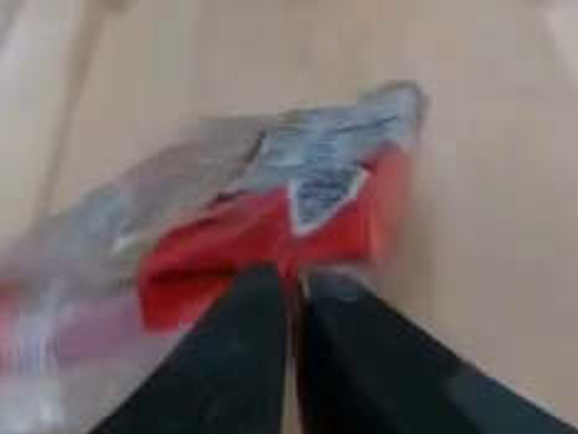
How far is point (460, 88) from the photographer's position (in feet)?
0.94

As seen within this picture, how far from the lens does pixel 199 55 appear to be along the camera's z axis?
326 millimetres

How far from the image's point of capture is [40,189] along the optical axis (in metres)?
0.28

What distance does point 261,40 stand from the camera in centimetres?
32.8

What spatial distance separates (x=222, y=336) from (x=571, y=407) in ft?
0.45

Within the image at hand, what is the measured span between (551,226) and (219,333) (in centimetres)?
17.4

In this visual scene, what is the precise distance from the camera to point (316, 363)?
9.0 centimetres

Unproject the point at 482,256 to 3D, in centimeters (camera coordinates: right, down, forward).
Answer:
(5.2, 1.0, 23.0)

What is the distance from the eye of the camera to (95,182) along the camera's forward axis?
0.896 feet

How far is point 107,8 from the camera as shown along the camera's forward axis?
0.37 meters

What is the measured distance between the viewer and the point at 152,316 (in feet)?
0.48

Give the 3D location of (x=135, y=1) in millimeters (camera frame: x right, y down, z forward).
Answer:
(-73, -102, 369)

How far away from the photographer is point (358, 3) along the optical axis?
1.113 ft

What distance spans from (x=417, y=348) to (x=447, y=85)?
222 millimetres

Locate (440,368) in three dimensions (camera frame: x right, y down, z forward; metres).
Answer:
(0.013, 0.013, 0.076)
